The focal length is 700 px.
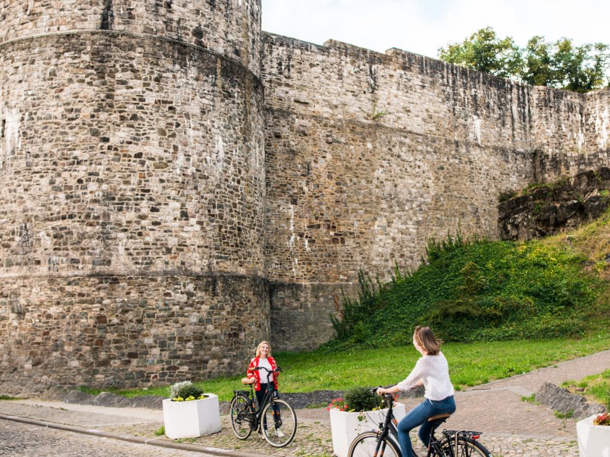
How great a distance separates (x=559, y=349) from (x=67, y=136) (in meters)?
11.9

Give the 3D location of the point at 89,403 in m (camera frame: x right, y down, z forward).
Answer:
(-4.18, 3.41, 14.10)

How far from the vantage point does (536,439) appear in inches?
300

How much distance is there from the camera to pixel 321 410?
11.2 meters

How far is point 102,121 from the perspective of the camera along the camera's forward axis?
53.0ft

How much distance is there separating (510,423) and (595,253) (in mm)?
14180

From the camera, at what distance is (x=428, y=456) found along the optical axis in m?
6.22

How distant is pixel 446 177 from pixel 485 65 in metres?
16.4

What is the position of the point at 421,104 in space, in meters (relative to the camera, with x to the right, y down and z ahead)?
(4.18, -4.46, 25.05)

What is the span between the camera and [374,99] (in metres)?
23.8

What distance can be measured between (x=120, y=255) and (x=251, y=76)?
6.00 metres

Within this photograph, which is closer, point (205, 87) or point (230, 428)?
point (230, 428)

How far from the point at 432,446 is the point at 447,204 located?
19.7 m

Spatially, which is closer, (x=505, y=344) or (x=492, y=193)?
(x=505, y=344)

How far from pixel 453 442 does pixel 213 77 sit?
43.1 ft

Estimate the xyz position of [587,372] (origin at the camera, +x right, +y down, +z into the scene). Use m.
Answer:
(4.76, 2.44, 11.51)

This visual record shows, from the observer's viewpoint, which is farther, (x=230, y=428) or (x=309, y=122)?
(x=309, y=122)

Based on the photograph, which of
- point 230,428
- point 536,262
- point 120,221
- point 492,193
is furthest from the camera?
point 492,193

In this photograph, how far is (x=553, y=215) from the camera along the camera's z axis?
24829mm

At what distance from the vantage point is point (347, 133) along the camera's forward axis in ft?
75.2

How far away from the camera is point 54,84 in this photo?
1639 cm

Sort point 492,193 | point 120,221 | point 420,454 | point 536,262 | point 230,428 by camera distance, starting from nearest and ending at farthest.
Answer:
point 420,454 < point 230,428 < point 120,221 < point 536,262 < point 492,193

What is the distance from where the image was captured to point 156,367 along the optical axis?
611 inches
